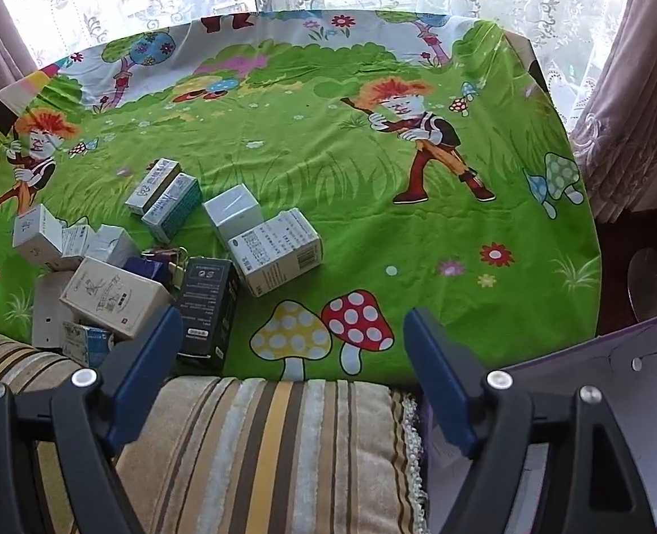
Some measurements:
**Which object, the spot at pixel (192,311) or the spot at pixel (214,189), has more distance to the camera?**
the spot at pixel (214,189)

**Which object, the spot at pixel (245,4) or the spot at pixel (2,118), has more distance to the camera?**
the spot at pixel (245,4)

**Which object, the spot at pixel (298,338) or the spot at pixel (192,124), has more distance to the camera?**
the spot at pixel (192,124)

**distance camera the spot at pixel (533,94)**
323 mm

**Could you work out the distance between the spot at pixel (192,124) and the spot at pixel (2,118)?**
365 mm

